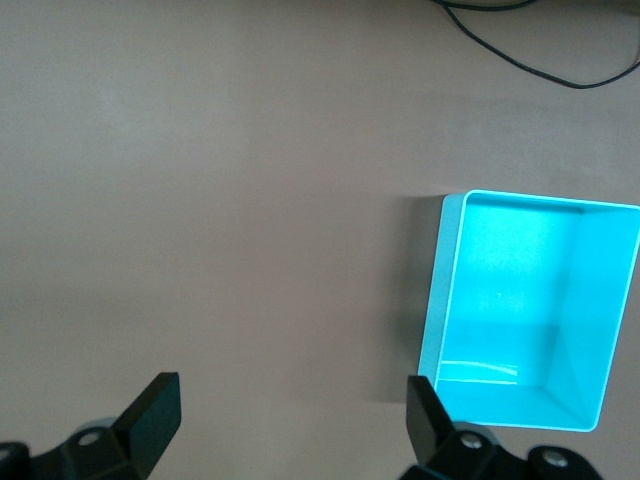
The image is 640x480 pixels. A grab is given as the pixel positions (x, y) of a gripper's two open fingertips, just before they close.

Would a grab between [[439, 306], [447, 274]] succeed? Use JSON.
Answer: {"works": false, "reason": "too_narrow"}

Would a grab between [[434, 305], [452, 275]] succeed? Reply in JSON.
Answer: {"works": false, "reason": "too_narrow"}

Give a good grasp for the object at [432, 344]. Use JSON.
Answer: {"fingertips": [[427, 292], [459, 293]]}

